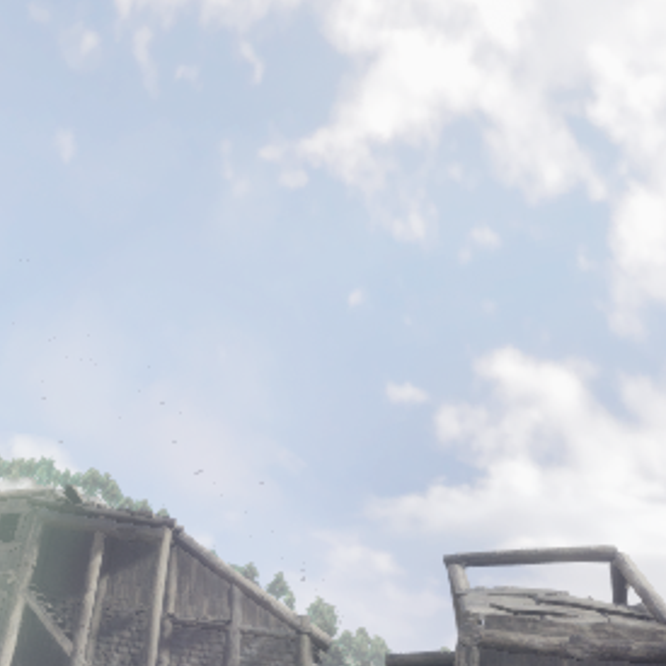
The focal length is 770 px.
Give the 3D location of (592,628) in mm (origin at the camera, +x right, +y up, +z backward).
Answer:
(5921, -7198, -21249)

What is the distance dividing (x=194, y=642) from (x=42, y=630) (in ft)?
17.5

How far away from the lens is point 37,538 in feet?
84.4

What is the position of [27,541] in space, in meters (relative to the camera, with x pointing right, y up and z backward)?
(-10.71, -7.23, -25.64)

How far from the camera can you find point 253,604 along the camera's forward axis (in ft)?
92.2

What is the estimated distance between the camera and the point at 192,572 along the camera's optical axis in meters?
28.2

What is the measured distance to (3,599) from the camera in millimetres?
24746

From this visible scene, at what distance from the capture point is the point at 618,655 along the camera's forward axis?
20.7 m

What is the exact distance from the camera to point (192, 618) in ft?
89.7

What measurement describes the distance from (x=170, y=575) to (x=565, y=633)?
13.4 metres

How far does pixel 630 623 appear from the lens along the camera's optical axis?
21450 mm

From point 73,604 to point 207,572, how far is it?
4.87 metres

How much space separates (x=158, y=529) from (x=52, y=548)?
4.61 meters

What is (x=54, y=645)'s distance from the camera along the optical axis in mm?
26159

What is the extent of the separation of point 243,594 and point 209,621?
1.53 meters

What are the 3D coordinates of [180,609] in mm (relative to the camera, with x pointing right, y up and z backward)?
(-5726, -9763, -27544)

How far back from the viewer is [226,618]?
27210 mm

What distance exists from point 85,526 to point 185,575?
13.8 ft
